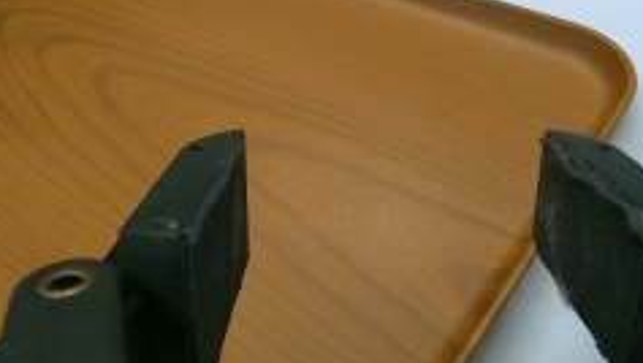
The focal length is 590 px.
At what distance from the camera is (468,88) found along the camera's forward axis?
231 mm

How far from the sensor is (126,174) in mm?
224

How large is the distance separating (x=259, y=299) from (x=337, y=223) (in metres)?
0.035

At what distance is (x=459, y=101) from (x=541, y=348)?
0.100 metres

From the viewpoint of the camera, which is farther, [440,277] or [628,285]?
[440,277]

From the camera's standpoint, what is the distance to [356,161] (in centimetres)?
21.2

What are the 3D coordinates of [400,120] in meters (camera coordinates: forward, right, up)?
(0.224, 0.030, 0.024)

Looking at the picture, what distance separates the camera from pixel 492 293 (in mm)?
170

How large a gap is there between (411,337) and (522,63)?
129 millimetres

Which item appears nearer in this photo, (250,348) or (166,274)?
(166,274)

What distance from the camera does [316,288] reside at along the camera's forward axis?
0.180 meters

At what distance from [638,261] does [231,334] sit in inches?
5.02

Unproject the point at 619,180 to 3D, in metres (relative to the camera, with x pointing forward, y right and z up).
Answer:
(0.079, 0.041, 0.000)

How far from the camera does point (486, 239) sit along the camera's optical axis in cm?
18.2

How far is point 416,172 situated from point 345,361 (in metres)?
0.072

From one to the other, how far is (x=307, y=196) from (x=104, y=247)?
0.071 m

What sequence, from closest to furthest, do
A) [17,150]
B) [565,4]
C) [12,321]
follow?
1. [12,321]
2. [17,150]
3. [565,4]

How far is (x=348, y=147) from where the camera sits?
21.8 cm

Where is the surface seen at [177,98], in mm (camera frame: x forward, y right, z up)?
(251, -61, 35)

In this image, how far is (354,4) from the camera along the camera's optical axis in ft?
0.928

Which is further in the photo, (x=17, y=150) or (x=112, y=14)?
(x=112, y=14)

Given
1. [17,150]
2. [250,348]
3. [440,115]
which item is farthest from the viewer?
[17,150]

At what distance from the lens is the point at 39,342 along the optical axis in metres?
0.062
